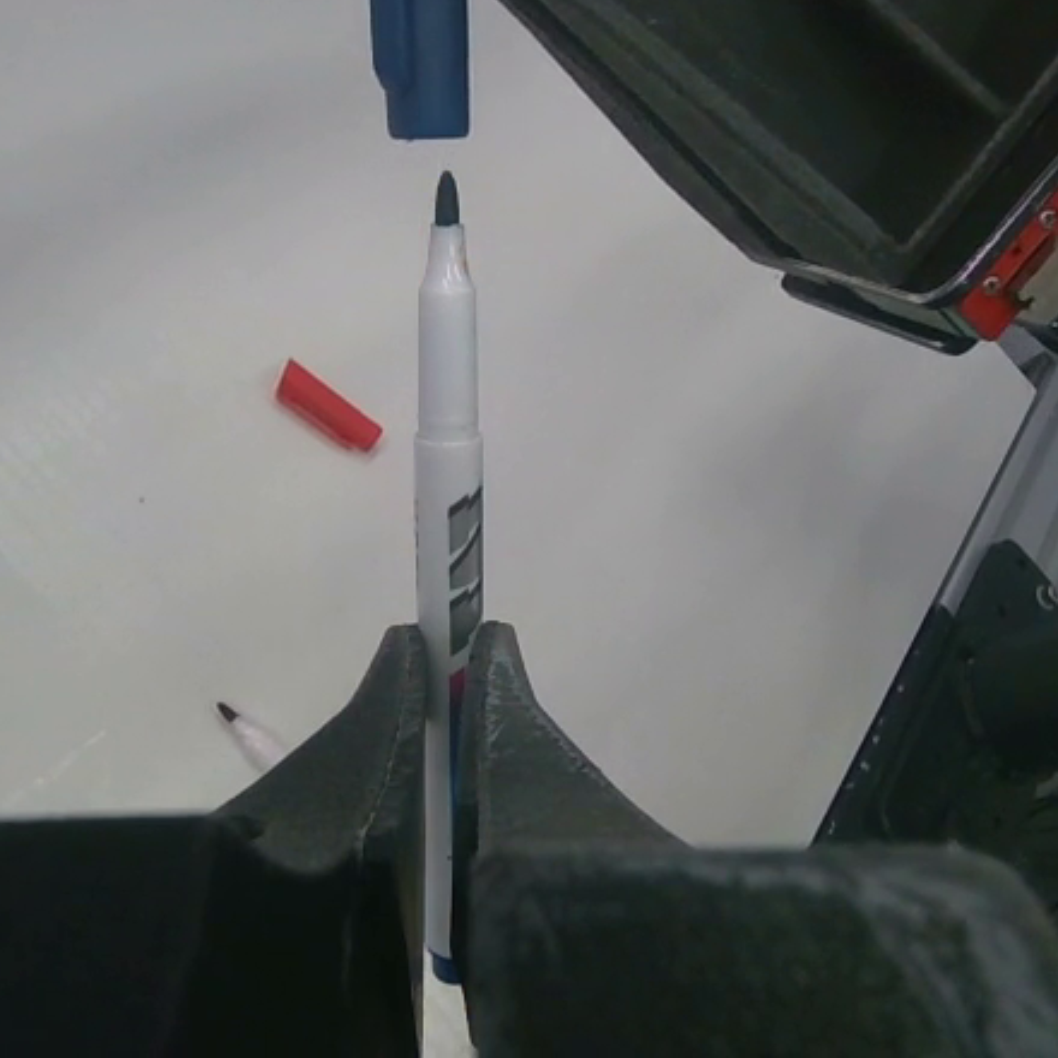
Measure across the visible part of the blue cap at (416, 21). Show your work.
Actual size ≈ 1.2 cm
Endpoints: (370, 24), (468, 18)
Apparent size = √((468 − 370)² + (24 − 18)²) = 98 px
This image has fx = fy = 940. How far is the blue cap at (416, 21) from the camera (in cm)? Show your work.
Depth = focal length × actual size / apparent size = 940 × 1.2 / 98 = 11.5 cm
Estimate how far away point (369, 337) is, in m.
0.359
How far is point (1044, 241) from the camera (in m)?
0.112
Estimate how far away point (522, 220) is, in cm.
42.3
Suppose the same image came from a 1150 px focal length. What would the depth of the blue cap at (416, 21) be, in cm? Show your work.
Depth = focal length × actual size / apparent size = 1150 × 1.2 / 98 = 14.1 cm
